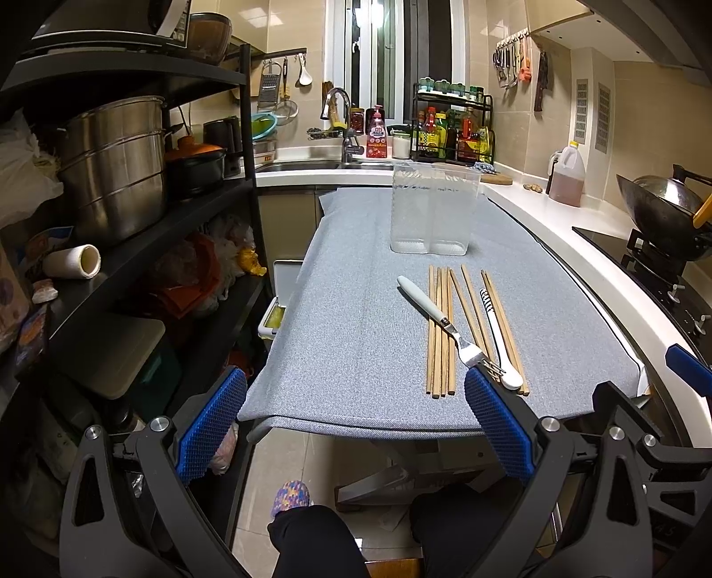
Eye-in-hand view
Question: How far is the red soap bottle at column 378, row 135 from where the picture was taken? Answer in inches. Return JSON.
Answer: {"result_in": 47.7}

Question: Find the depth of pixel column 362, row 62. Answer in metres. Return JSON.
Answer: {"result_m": 1.124}

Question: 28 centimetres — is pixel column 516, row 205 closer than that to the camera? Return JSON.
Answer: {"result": false}

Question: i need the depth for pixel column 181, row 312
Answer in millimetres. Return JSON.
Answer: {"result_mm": 580}

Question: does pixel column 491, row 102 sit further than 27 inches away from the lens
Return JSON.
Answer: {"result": true}

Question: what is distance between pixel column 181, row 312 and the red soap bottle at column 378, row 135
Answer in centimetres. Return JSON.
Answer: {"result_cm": 117.5}

